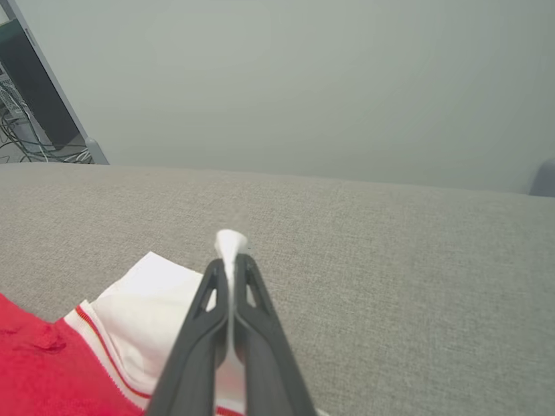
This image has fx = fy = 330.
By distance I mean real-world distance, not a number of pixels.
**Question:** How far is point x=139, y=7 from point x=385, y=217?
**Answer:** approx 55.3 centimeters

**Question:** How far is point x=191, y=15 from point x=64, y=87?
**Answer:** approx 41.3 centimeters

**Question:** How far is point x=418, y=99 from point x=505, y=178?
**Answer:** approx 17.7 centimeters

**Question:** Where along the depth axis is point x=139, y=7, counting from the camera?
**Answer:** It's about 55.7 centimeters away.

**Question:** Depth to point x=418, y=99, please.
**Answer:** I'd estimate 51.1 centimeters.

**Question:** Estimate how far from the lens point x=385, y=217 is.
**Answer:** About 26.1 centimeters from the camera.

**Question:** Compare the depth of point x=505, y=178 and point x=510, y=295. Which is farther?
**Answer:** I'd go with point x=505, y=178.

